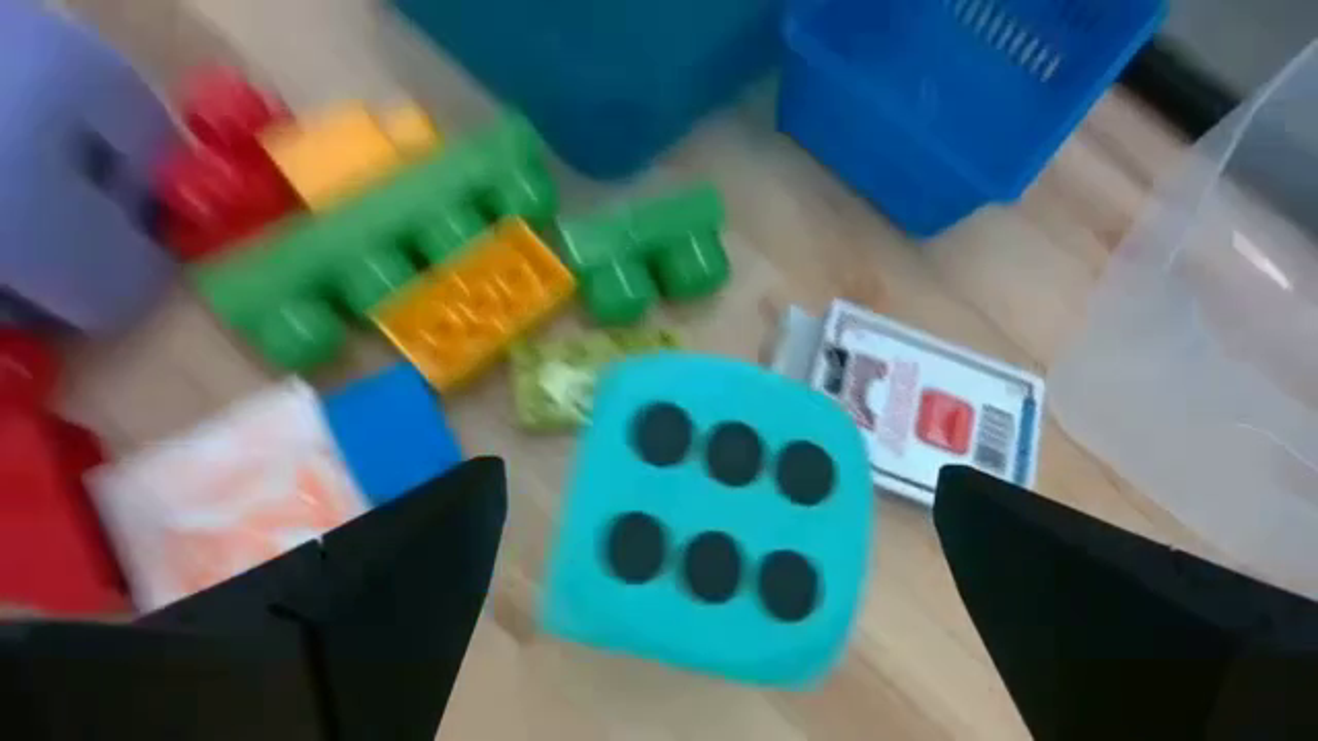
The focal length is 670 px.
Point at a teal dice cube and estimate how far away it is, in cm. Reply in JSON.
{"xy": [711, 515], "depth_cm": 16.5}
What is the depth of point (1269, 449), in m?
0.275
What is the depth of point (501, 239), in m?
0.245
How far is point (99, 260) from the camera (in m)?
0.206
